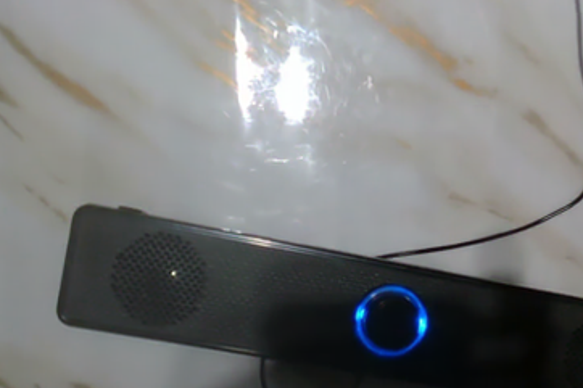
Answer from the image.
<question>How far is the speaker seen at (174, 285) from me, looking through this camera?</question>
<answer>I'd say 13.8 in.</answer>
<question>Work out how far the knob seen at (393, 322) is from the speaker seen at (174, 285).</question>
<answer>About 4.3 in.</answer>
<question>Ignore everything else; how wide is the knob seen at (393, 322)?</question>
<answer>About 1.4 in across.</answer>
